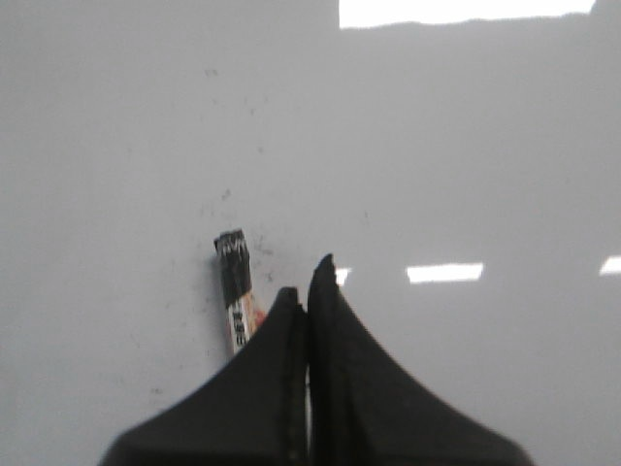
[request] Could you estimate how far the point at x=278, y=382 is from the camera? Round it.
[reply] Looks like 8 cm.
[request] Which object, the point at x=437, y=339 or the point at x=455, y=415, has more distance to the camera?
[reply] The point at x=437, y=339 is more distant.
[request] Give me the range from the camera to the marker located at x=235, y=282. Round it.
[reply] The marker located at x=235, y=282 sits about 31 cm away.
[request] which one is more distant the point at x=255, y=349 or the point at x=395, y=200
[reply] The point at x=395, y=200.
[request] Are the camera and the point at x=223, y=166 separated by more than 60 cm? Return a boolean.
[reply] False
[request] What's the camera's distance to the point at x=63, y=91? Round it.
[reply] It's roughly 35 cm from the lens.
